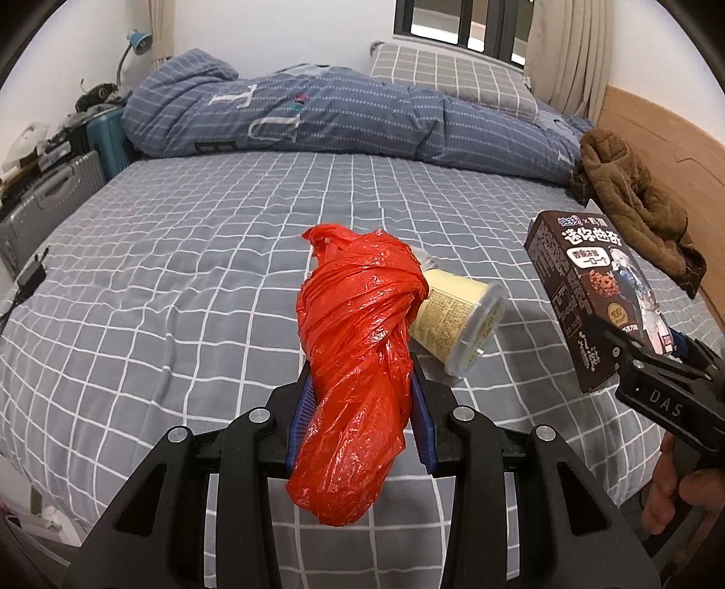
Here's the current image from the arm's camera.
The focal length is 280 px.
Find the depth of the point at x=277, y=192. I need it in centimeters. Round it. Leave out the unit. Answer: 49
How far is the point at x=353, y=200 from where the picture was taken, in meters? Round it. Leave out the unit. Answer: 0.47
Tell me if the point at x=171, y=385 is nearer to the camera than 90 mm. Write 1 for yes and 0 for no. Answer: 0
